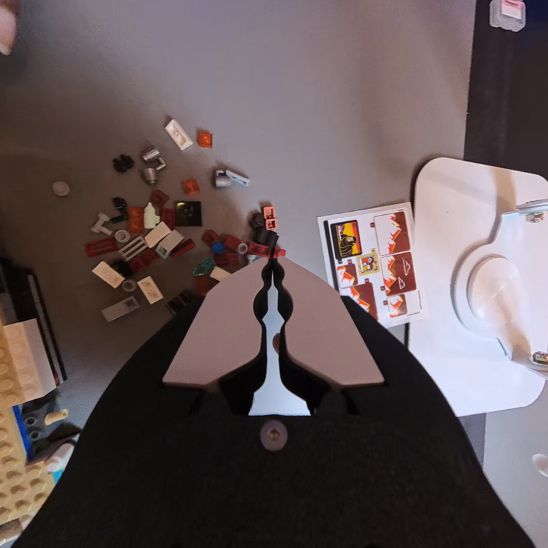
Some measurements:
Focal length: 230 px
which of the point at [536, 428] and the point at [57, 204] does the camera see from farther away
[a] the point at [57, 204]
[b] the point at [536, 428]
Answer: [b] the point at [536, 428]
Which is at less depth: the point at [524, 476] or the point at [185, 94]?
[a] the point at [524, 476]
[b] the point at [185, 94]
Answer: [b] the point at [185, 94]
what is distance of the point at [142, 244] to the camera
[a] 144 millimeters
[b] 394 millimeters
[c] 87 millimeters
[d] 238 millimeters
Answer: [a] 144 millimeters
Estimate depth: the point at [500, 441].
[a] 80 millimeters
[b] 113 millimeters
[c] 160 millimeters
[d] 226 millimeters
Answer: [d] 226 millimeters
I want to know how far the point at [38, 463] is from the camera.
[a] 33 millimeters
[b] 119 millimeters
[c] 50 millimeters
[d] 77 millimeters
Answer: [b] 119 millimeters
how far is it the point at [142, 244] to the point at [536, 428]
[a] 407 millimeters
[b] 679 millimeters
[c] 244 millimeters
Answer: [a] 407 millimeters
